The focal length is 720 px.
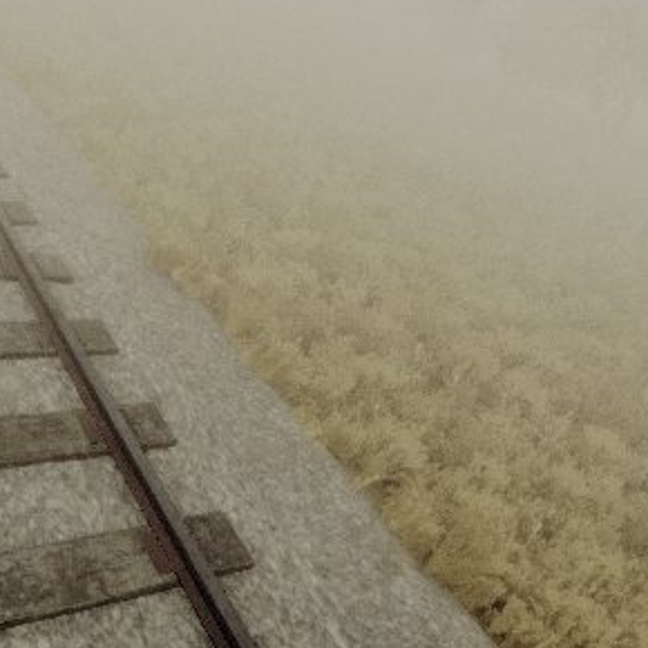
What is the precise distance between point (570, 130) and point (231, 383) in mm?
28121

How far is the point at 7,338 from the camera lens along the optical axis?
5.61 metres

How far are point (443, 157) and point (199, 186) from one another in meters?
9.95

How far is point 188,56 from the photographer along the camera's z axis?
1938 centimetres

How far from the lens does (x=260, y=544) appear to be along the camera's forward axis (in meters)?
4.74

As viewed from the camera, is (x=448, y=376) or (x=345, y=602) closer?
(x=345, y=602)

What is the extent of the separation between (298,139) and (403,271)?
22.4 ft

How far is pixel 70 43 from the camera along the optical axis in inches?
626

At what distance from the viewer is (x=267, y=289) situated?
914 centimetres

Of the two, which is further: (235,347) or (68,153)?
(68,153)

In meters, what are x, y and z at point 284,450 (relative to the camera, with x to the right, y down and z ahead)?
(-0.36, 1.09, 6.01)

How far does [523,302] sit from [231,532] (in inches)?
320

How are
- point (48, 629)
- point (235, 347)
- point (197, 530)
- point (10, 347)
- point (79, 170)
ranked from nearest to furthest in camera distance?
point (48, 629) < point (197, 530) < point (10, 347) < point (235, 347) < point (79, 170)

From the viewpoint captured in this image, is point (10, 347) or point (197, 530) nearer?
point (197, 530)

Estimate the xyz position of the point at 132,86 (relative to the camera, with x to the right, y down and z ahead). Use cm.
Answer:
(-401, -482, 1496)

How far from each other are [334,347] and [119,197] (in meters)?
4.08

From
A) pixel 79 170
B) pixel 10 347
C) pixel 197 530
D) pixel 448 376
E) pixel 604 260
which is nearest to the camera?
pixel 197 530

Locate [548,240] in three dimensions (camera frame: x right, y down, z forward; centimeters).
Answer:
(448, -161, 1562)

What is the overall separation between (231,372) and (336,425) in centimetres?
113

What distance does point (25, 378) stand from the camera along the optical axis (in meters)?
5.33

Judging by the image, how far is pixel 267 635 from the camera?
13.4ft

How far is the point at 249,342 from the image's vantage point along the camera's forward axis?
7.93 m

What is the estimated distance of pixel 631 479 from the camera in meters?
8.40
